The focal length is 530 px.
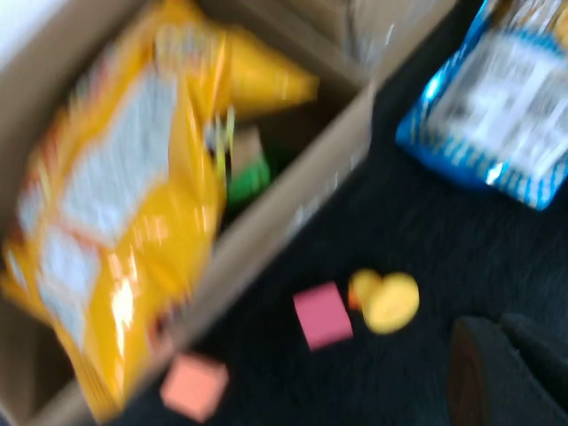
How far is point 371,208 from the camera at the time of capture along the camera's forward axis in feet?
1.524

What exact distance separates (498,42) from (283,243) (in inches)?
9.73

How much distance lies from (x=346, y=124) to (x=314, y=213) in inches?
5.55

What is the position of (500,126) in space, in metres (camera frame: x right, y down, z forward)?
(0.181, -0.077, 0.443)

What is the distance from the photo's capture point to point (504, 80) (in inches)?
17.60

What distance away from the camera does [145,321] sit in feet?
0.898

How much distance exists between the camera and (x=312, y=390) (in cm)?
44.3

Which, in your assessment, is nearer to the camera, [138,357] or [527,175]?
[138,357]

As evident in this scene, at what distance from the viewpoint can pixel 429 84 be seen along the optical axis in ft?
1.537

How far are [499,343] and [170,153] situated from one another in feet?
0.723

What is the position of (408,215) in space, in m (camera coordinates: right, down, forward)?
(0.110, -0.004, 0.460)

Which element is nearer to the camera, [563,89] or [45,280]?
[45,280]

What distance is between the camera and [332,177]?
0.423 meters

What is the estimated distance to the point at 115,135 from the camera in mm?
291

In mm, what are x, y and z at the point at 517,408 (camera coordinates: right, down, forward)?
(34, 27, 77)

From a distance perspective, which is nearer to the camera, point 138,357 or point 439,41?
point 138,357

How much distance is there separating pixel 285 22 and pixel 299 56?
0.024 m

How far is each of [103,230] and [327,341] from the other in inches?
9.35

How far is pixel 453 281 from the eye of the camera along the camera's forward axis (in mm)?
441

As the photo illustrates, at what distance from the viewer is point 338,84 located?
0.359 meters

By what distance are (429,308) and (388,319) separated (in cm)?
3.7
